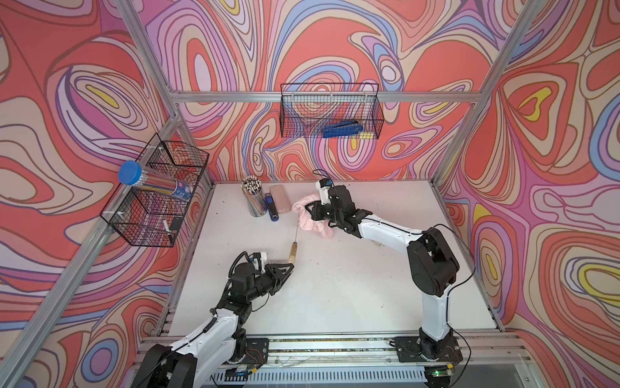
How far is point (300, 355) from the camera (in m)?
0.744
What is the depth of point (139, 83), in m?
0.770
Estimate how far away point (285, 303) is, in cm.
86.9
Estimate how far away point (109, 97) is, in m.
0.654
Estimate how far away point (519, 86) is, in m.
0.763
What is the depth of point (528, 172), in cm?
72.3
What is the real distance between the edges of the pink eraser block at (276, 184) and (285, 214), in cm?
19.3
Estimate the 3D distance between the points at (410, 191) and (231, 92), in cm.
93.7
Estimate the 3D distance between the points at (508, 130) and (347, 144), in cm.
58.5
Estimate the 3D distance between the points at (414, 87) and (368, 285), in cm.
77.7
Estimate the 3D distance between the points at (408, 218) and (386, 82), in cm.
57.6
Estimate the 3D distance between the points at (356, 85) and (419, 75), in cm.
22.9
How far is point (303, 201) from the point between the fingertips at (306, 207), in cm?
3.4
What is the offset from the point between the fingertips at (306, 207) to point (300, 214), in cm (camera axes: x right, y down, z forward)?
-2.2, 2.4, -1.3
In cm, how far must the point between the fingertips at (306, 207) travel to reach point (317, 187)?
10.8
